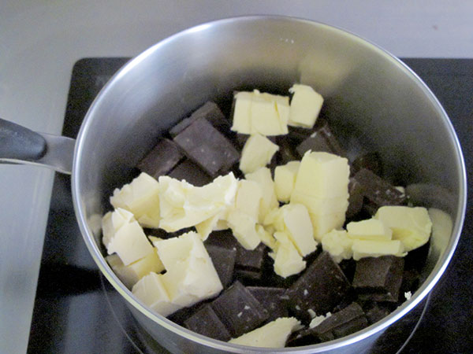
(1) nearer the camera? the butter cube at pixel (270, 333) or the pot rim
Solution: pot rim
(2) depth of the pale yellow butter chunk at pixel (194, 200)
I need it in centimetres.
Solution: 36.9
(3) What's the camera depth reading for the dark chocolate chunk at pixel (318, 288)? I need it in centimetres.
Solution: 36.4
(4) I want to know how far pixel (321, 189) is from the camera. I need it in centimetres.
Solution: 38.0
(5) Is distance camera to pixel (352, 241) smaller than 90 centimetres? Return a boolean.
Solution: true
